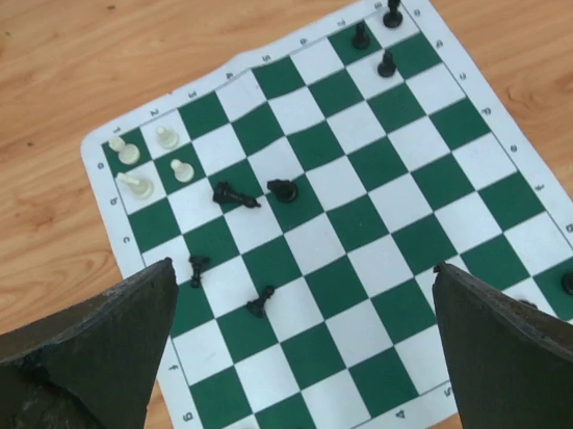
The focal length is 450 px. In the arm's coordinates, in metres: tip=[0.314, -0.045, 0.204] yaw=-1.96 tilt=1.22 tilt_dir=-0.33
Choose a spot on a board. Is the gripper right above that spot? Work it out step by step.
Board: pixel (406, 155)
Where the gripper would land: (346, 326)
Offset right in the image: about 0.050 m
Offset up in the image: about 0.133 m
Image right, in the arm's axes = (cos(yaw), sin(yaw)) = (cos(-1.96), sin(-1.96)) = (-0.379, -0.925)
Image up, in the arm's axes = (-sin(yaw), cos(yaw)) = (0.925, -0.379)
Move = offset right * image right + offset up * image up = 0.050 * (-0.379, -0.925) + 0.133 * (0.925, -0.379) = (0.104, -0.097) m
Target = tip + move = (0.314, -0.045) + (0.104, -0.097) = (0.418, -0.142) m
Length of the move = sqrt(0.104^2 + (-0.097)^2) = 0.142 m
Lined up (within 0.02 m)? 0.142 >= 0.02, so no
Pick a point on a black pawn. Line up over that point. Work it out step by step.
Black pawn: pixel (393, 17)
Where the gripper would land: (346, 326)
Offset right in the image: about 0.047 m
Offset up in the image: about 0.259 m
Image right, in the arm's axes = (cos(yaw), sin(yaw)) = (cos(-1.96), sin(-1.96)) = (-0.379, -0.925)
Image up, in the arm's axes = (-sin(yaw), cos(yaw)) = (0.925, -0.379)
Move = offset right * image right + offset up * image up = 0.047 * (-0.379, -0.925) + 0.259 * (0.925, -0.379) = (0.222, -0.142) m
Target = tip + move = (0.314, -0.045) + (0.222, -0.142) = (0.536, -0.187) m
Length of the move = sqrt(0.222^2 + (-0.142)^2) = 0.264 m
Lined up before the move (within 0.02 m)? 0.264 >= 0.02, so no
